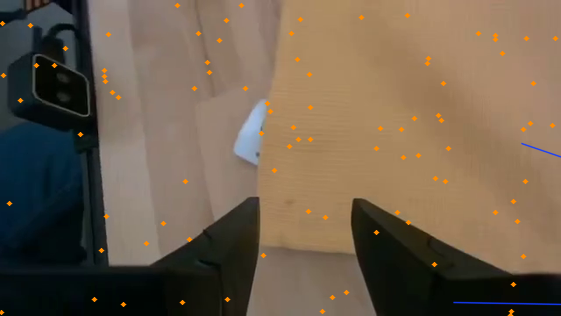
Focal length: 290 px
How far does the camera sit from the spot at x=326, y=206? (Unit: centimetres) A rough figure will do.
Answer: 18 centimeters
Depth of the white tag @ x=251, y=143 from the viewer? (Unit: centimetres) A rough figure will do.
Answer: 20 centimeters
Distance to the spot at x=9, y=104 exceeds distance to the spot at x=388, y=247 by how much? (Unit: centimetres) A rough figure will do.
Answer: 13 centimeters
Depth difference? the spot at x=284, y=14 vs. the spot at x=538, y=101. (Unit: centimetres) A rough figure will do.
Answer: 5 centimeters
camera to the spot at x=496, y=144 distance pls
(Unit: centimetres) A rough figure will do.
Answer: 17 centimeters
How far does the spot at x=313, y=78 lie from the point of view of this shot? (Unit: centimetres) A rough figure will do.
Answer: 20 centimeters
